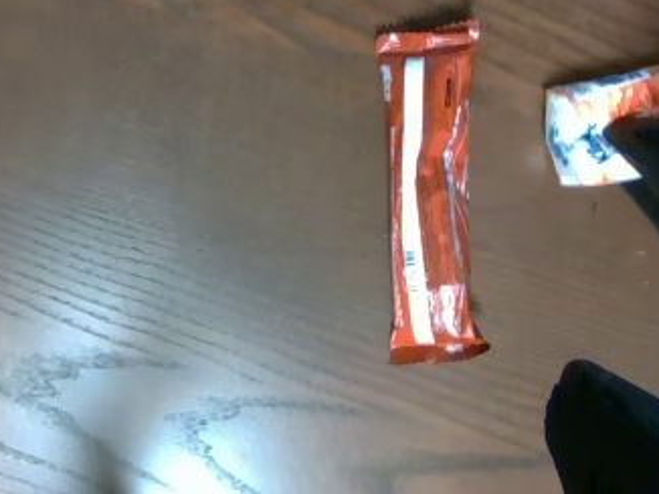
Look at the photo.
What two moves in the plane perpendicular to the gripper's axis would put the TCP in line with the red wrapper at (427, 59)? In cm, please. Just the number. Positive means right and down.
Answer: [10.1, 3.0]
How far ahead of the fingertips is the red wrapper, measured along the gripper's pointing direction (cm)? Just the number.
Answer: 26.0
